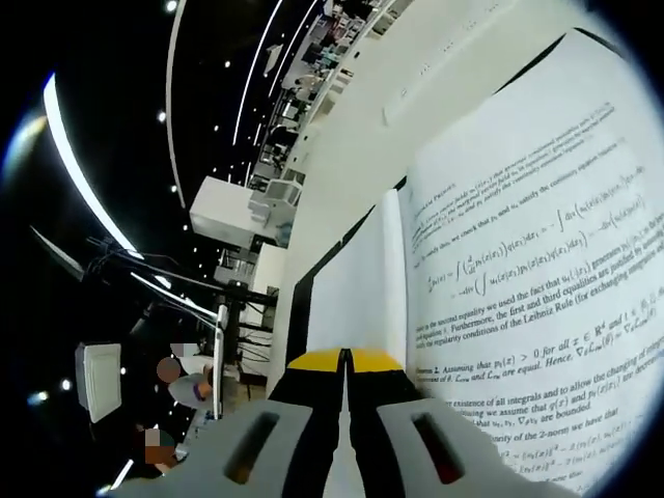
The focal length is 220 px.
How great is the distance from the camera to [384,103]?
0.250m

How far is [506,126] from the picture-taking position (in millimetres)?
66

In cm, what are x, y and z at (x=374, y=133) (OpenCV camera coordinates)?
(4.3, -15.6, 25.1)

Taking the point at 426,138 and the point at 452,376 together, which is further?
the point at 426,138

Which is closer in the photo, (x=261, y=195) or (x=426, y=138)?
(x=426, y=138)

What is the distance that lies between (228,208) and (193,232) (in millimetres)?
1325

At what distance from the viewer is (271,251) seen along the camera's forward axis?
1.949 m

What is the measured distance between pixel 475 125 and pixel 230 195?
473.9 centimetres

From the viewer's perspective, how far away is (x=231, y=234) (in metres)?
4.181

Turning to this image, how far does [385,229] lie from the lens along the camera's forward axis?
0.143m

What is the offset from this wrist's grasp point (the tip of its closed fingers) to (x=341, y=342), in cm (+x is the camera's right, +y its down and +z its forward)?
(-0.3, 1.0, 4.2)

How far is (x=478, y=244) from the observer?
0.242 feet

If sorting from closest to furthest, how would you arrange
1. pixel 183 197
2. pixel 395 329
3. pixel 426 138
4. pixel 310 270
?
pixel 395 329 → pixel 426 138 → pixel 310 270 → pixel 183 197

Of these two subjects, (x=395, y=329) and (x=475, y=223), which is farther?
(x=395, y=329)

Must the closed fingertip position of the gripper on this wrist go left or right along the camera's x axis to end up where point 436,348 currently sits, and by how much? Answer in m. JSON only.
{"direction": "right", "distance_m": 0.035}

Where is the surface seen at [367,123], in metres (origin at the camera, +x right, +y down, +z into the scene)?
(0.040, -0.196, 0.287)

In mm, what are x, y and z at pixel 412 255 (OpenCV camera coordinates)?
(37, 1, 111)

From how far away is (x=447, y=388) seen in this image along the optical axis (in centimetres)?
6.5

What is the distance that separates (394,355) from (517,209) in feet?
0.287

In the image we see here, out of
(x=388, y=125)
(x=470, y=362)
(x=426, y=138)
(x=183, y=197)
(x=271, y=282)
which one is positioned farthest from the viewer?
(x=183, y=197)

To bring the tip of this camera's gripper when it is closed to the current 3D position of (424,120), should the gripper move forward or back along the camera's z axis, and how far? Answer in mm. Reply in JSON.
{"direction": "forward", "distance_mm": 26}

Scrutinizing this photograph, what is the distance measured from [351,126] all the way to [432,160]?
1.062ft

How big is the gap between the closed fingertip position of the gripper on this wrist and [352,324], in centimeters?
3.4

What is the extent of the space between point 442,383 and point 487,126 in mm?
119

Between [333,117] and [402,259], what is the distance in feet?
2.208

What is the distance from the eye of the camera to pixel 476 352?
6.1 centimetres

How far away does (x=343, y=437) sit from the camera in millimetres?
118
